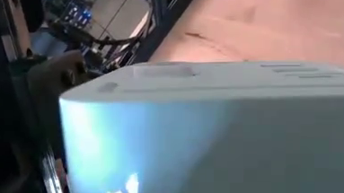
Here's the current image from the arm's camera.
Do you know how far the fingertips are from the cube at (x=253, y=173)? I need it in m. Just the number.
Answer: 0.066
